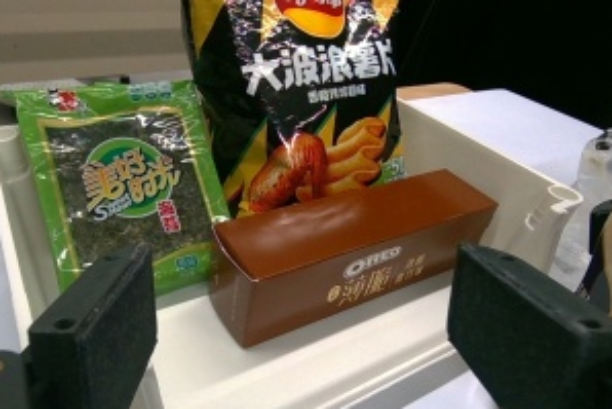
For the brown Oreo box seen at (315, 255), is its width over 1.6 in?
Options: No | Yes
Yes
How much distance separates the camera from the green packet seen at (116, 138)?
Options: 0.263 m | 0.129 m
0.263 m
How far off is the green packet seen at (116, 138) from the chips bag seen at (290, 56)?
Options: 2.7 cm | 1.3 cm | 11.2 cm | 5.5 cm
11.2 cm
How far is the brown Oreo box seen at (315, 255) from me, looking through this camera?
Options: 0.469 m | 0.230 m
0.230 m
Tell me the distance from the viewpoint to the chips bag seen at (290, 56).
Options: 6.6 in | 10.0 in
10.0 in
